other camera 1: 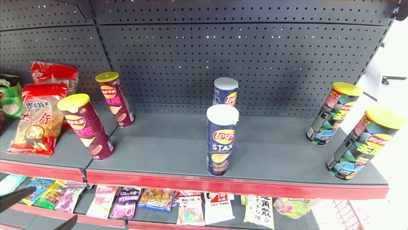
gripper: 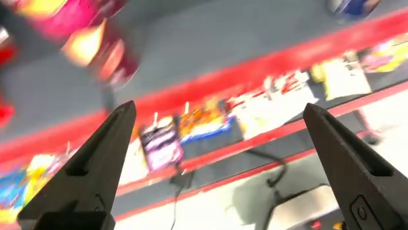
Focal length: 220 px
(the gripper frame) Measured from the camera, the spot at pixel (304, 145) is 108 centimetres away.
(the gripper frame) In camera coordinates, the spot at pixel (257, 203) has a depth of 109 centimetres.
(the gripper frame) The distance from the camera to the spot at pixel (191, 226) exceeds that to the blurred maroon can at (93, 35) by 84 centimetres.
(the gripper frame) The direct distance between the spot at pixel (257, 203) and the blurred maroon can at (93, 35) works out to 108 centimetres.
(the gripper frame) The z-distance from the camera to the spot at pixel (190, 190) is 107 centimetres.
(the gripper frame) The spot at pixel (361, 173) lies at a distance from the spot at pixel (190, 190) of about 106 centimetres.
